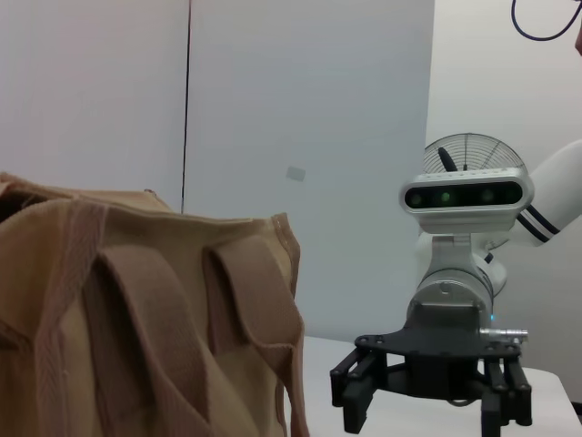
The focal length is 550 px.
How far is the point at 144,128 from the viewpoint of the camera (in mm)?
842

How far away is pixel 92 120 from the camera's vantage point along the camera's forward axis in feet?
2.362

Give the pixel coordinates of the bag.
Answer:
(146, 319)

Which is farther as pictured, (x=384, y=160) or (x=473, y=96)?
(x=473, y=96)

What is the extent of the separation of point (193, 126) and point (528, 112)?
1616 mm

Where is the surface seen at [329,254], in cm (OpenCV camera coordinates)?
(7.4, 5.5, 90.9)

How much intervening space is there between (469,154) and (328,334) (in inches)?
67.67

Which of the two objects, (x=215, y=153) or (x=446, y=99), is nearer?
(x=215, y=153)

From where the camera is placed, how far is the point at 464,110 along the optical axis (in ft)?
7.211

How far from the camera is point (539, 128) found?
2128mm

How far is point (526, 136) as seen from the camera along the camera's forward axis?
2.144 meters

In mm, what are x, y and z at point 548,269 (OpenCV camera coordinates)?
(926, 169, 1964)

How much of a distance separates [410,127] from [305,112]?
6.76 inches

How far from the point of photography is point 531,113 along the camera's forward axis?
2.133 m

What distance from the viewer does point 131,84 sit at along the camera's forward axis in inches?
31.56

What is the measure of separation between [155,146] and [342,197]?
1.011 ft

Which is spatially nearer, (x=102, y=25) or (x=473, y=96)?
(x=102, y=25)

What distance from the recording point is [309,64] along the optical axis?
90.0 centimetres
